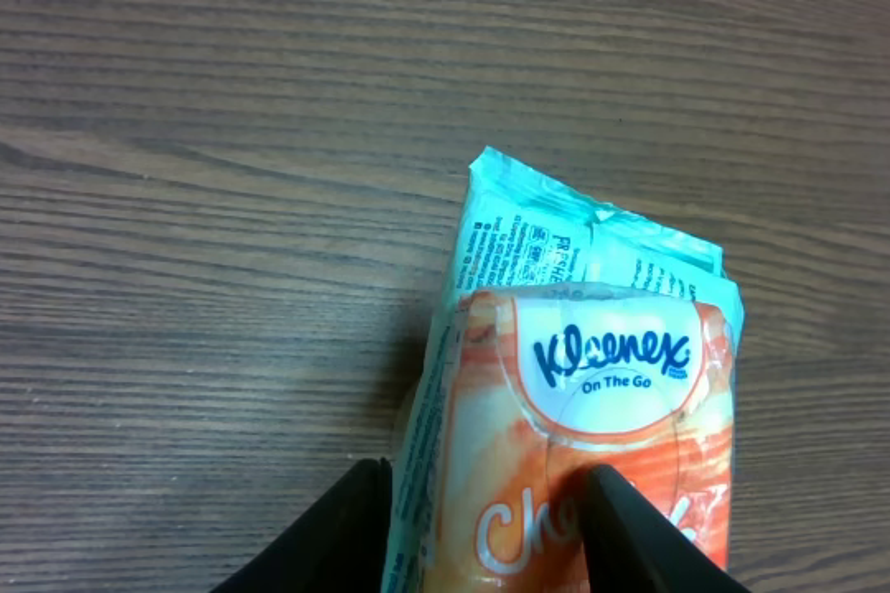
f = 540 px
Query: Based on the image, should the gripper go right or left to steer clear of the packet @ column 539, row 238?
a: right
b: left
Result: b
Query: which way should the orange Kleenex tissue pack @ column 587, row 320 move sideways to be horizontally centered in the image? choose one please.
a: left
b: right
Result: a
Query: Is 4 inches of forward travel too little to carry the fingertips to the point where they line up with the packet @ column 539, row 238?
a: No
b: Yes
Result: a
